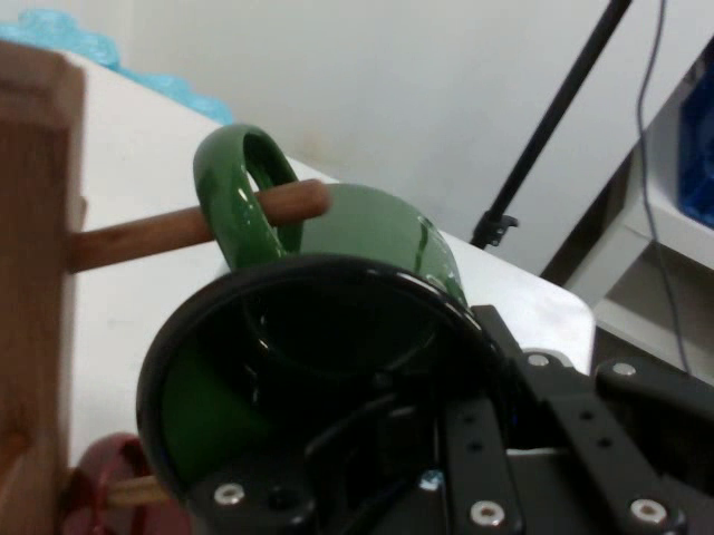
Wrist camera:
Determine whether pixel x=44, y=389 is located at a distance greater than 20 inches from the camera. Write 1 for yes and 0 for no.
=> 0
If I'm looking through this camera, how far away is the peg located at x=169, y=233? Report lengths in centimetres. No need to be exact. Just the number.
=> 16
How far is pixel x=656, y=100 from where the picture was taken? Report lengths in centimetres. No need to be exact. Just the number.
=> 90
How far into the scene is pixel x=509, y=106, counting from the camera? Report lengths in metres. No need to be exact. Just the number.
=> 0.99
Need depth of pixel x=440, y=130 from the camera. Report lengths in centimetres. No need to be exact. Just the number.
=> 104
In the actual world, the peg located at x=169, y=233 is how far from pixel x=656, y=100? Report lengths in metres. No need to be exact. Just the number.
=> 0.89
